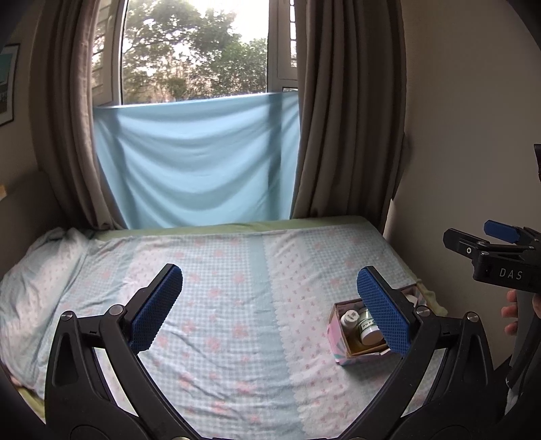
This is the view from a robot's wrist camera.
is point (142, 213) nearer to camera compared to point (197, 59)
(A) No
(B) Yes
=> (A) No
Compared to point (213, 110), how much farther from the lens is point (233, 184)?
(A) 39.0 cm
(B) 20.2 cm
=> (B) 20.2 cm
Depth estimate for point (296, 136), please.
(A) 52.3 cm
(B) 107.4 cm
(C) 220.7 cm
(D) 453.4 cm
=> (B) 107.4 cm
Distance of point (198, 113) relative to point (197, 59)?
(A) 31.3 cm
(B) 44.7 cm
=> (A) 31.3 cm
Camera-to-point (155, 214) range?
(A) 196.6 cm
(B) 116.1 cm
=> (B) 116.1 cm
